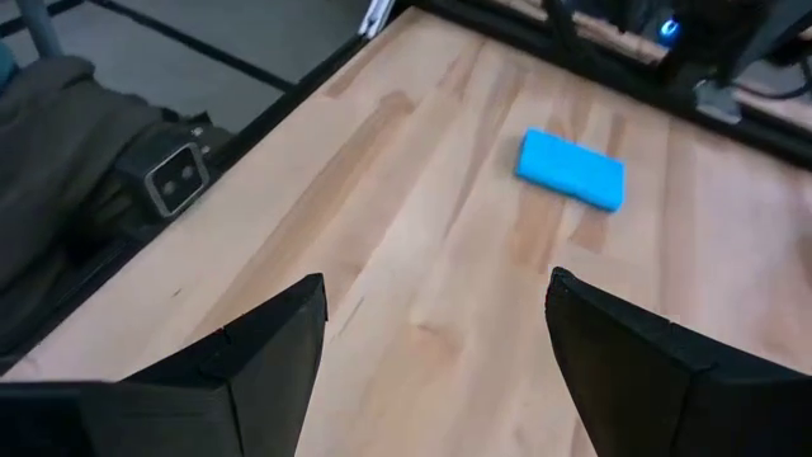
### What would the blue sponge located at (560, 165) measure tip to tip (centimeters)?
10.3 cm

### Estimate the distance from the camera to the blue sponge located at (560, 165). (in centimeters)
39.9 cm

